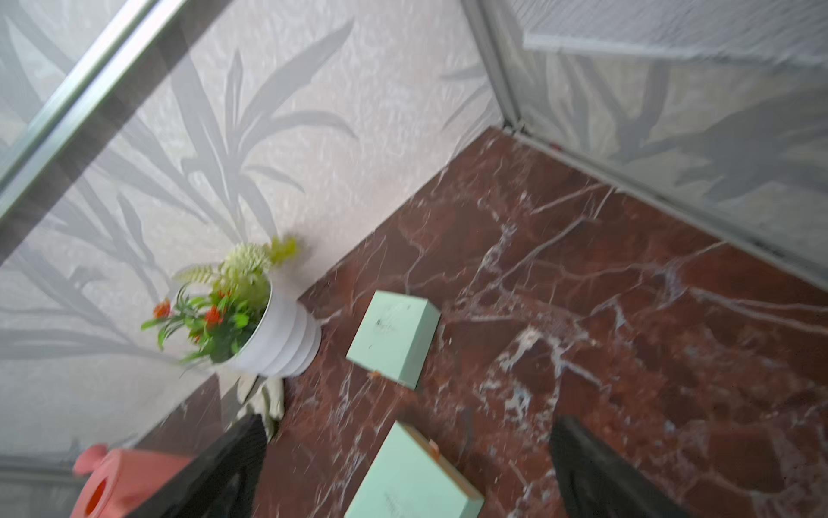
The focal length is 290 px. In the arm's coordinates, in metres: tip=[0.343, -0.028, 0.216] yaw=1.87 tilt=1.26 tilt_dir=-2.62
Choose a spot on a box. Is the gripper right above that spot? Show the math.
Box: at (395, 333)
Spot straight below the gripper: (558, 492)
Error right in the picture: about -0.130 m
Error up in the picture: about 0.145 m
Picture right, in the arm's axes = (cos(yaw), sin(yaw)) = (cos(1.87), sin(1.87)) = (-0.295, 0.956)
Picture up, in the arm's axes = (-sin(yaw), cos(yaw)) = (-0.956, -0.295)
Move = error right * picture right + error up * picture up = -0.130 * (-0.295, 0.956) + 0.145 * (-0.956, -0.295) = (-0.100, -0.167) m
Target = tip + move = (0.343, -0.028) + (-0.100, -0.167) = (0.243, -0.195) m
Distance to move = sqrt((-0.100)^2 + (-0.167)^2) = 0.195 m
Lined up (within 0.02 m)? 0.195 >= 0.02, so no
